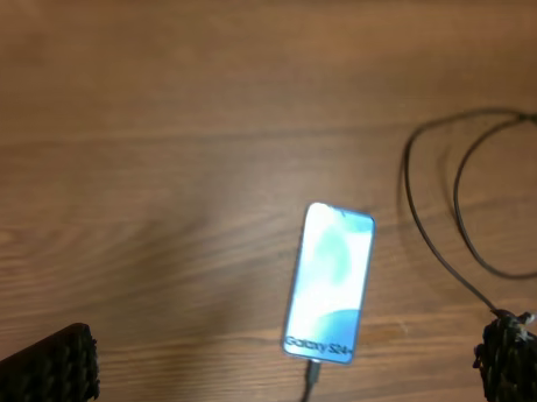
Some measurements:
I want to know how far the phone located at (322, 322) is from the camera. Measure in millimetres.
392
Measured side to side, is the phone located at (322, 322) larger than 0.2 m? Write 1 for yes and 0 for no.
0
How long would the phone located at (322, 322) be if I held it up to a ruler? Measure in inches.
6
